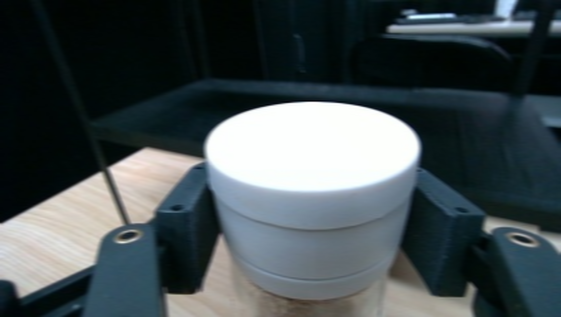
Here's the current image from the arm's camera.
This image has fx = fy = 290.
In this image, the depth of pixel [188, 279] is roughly 73 mm.
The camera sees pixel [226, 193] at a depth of 68 mm.
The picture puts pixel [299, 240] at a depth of 65 mm.
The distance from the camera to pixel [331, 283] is 72 mm.
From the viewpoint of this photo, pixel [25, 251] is 388 mm away.
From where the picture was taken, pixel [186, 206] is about 71 mm away.
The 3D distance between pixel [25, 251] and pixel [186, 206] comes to 466 mm.
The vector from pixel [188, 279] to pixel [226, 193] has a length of 25 mm.
